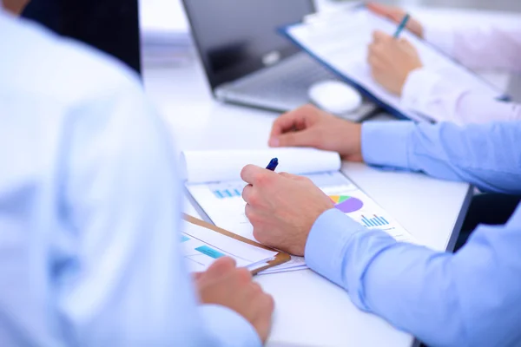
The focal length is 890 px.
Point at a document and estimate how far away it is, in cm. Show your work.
Pixel: (306, 162)
Endpoints: (187, 176), (411, 235)
Size in pixels = sqrt((411 - 187)**2 + (235 - 176)**2) = 232 px
Physical size ~ 27.8 cm
Depth = focal length * physical size / size in pixels = 890 * 27.8 / 232 = 106.6 cm
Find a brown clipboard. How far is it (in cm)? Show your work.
Pixel: (226, 232)
Endpoints: (183, 213), (283, 263)
Size in pixels = sqrt((283 - 183)**2 + (263 - 213)**2) = 112 px
Physical size ~ 11.8 cm
Depth = focal length * physical size / size in pixels = 890 * 11.8 / 112 = 93.8 cm
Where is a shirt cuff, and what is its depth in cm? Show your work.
Pixel: (330, 244)
Endpoints: (323, 275), (338, 210)
Size in pixels = sqrt((338 - 323)**2 + (275 - 210)**2) = 67 px
Physical size ~ 6.9 cm
Depth = focal length * physical size / size in pixels = 890 * 6.9 / 67 = 91.7 cm
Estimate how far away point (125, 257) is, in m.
0.69
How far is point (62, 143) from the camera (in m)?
0.67
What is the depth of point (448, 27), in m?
1.61
